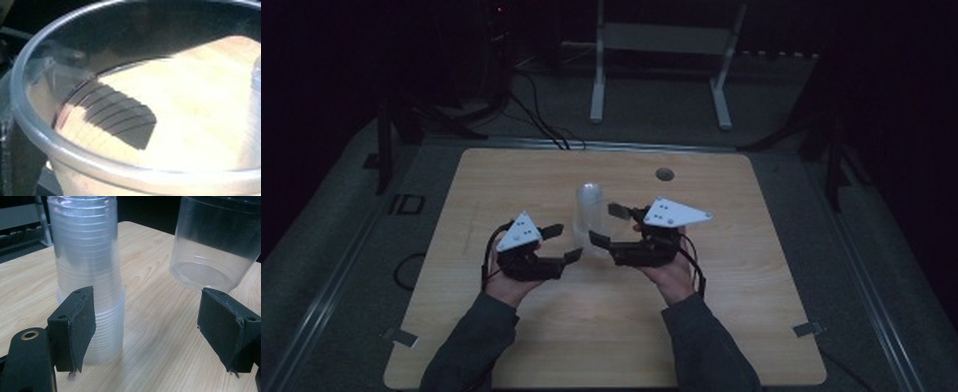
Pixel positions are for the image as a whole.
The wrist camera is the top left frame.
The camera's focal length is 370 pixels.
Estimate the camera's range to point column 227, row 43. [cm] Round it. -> Approximately 13 cm
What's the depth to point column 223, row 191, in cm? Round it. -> Approximately 6 cm
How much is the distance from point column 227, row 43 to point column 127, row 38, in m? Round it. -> Approximately 0.03 m
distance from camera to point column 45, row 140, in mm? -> Approximately 65 mm
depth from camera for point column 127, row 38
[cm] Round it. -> Approximately 13 cm
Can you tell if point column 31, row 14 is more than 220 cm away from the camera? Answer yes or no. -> No
